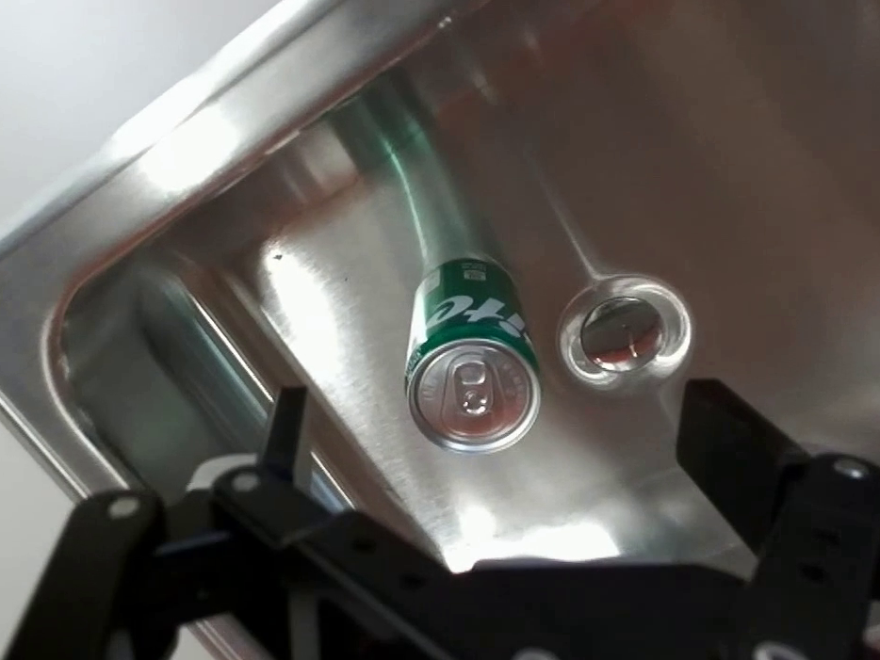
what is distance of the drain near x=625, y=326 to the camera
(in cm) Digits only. 36.7
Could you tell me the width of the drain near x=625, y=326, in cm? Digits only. 4.3
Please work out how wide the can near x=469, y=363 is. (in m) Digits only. 0.050
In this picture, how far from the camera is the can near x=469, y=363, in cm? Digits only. 27.5
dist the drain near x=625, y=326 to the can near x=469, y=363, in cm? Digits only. 13.5
